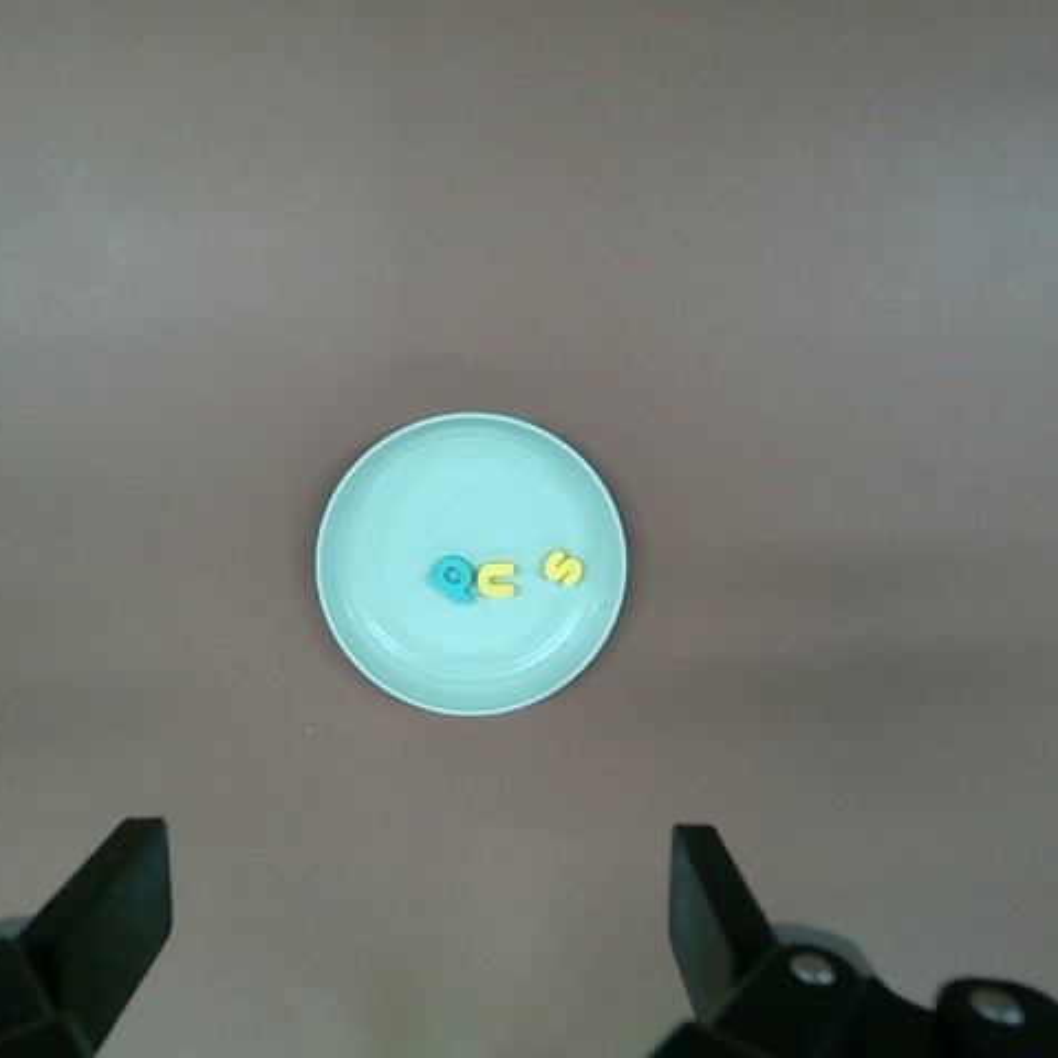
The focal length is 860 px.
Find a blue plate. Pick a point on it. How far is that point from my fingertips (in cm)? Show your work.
Where the fingertips would meet: pixel (427, 843), depth ≈ 16.4 cm
Blue plate: pixel (461, 605), depth ≈ 57.0 cm
Forward = object depth - fingertip depth = 57.0 - 16.4 = 40.6 cm
Right of the fingertips ≈ -0.4 cm
Down from the fingertips ≈ -1.1 cm
Total distance = sqrt(forward^2 + right^2 + down^2) = sqrt(40.6^2 + (-0.4)^2 + (-1.1)^2) = 40.6 cm
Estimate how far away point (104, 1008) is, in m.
0.12
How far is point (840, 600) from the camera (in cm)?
57.2
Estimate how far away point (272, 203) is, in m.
0.53
